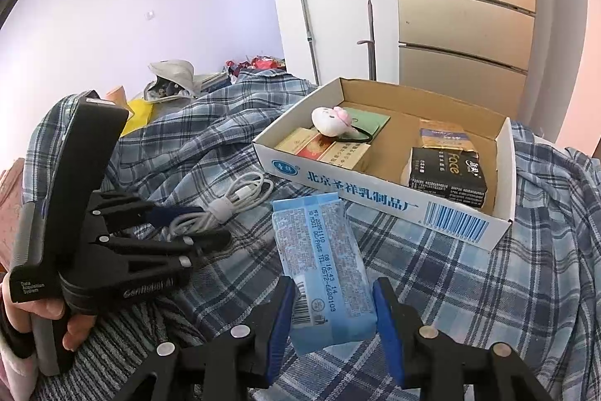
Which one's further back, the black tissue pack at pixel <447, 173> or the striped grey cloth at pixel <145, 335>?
The black tissue pack.
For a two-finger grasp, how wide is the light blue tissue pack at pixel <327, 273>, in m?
Roughly 0.034 m.
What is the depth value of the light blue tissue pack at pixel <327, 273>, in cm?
Roughly 11.5 cm.
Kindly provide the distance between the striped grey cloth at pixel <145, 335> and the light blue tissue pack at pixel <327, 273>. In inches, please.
Roughly 5.2 in.
